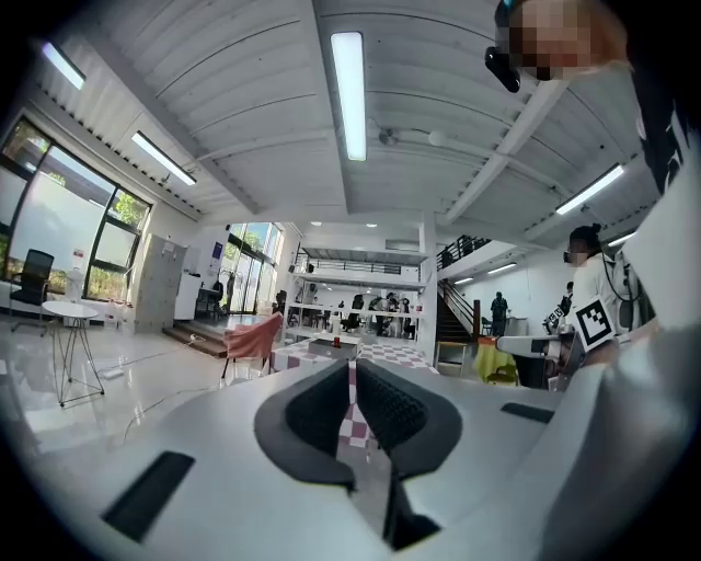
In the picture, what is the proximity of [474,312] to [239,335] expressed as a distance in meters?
5.78

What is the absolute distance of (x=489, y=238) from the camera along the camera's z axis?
2.73 metres

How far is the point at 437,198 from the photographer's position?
2.43m

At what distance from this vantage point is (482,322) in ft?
15.37

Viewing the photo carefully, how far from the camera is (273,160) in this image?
75.30 inches

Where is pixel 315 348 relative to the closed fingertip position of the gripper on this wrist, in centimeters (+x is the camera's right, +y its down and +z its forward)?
(-18.6, 30.8, 70.4)

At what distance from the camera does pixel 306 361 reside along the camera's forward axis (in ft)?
2.34

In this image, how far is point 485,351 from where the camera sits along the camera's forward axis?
4.989 ft

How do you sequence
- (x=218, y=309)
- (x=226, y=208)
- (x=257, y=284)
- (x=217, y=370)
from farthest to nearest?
(x=257, y=284) > (x=218, y=309) > (x=226, y=208) > (x=217, y=370)

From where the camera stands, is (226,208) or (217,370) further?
(226,208)

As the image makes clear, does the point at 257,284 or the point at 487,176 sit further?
the point at 257,284

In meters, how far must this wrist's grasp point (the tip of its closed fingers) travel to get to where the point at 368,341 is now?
1.47

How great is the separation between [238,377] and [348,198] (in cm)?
331.6

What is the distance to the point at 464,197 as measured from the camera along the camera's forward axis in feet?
6.94

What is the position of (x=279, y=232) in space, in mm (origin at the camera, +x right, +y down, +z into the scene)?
(-2800, -1865, 6155)

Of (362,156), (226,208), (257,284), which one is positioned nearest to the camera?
(362,156)

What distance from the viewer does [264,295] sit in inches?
235.62

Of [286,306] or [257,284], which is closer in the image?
[286,306]

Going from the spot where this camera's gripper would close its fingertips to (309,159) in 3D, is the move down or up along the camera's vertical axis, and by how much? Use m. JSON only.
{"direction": "up", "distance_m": 1.684}

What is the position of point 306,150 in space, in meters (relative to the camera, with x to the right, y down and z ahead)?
(-0.565, -1.654, 1.764)

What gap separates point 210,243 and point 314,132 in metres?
4.28

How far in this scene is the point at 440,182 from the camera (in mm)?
2052

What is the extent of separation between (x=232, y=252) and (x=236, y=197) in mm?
3194

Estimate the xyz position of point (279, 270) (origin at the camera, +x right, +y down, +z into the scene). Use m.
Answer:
(-2.738, -0.371, 6.133)

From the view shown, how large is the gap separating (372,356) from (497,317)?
201.30 inches

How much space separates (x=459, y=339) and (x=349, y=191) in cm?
501.9

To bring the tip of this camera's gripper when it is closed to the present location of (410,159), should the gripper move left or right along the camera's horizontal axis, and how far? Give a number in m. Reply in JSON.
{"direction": "right", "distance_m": 0.756}
